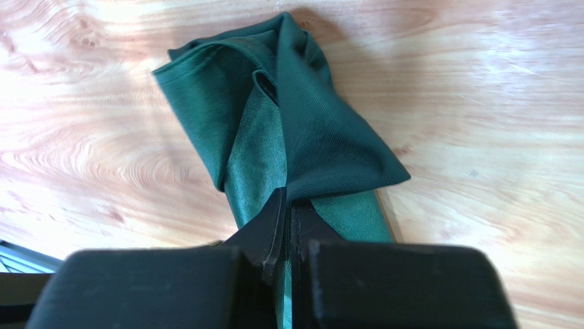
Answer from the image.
camera to the napkin @ (308, 116) distance pls
Give it in cm.
12.4cm.
Can you tell how far the point at (162, 139) is from the camera? Give it in cm.
20.2cm.
Find the depth of the point at (341, 172). Give it in cm.
13.2cm.
which of the point at (246, 90) and the point at (438, 297) does the camera see from farther away
The point at (246, 90).
